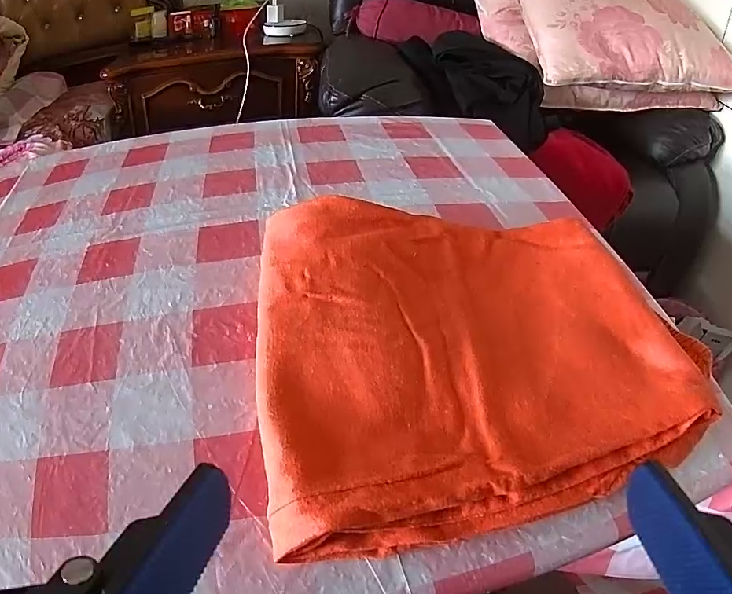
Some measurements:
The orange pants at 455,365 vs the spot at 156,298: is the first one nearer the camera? Yes.
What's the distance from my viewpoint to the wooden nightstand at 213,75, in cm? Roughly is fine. About 110 cm.
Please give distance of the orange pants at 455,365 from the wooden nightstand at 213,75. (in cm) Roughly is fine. About 110 cm.
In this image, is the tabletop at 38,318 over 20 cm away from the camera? Yes.
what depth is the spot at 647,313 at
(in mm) About 304 mm.
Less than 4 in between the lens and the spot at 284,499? No.
